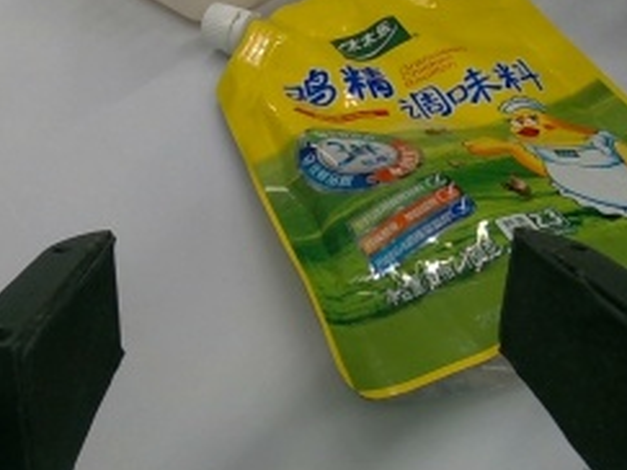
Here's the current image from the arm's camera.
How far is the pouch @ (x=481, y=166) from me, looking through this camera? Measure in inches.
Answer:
Approx. 7.1 in
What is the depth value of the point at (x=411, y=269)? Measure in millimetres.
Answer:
Approx. 157 mm
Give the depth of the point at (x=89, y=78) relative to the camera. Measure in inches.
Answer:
Approx. 10.0 in
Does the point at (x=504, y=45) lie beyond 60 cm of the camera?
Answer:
No
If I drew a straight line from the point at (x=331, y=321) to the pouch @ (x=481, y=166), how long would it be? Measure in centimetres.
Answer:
Approx. 7.1 cm
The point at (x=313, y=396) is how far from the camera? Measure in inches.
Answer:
Approx. 6.4 in
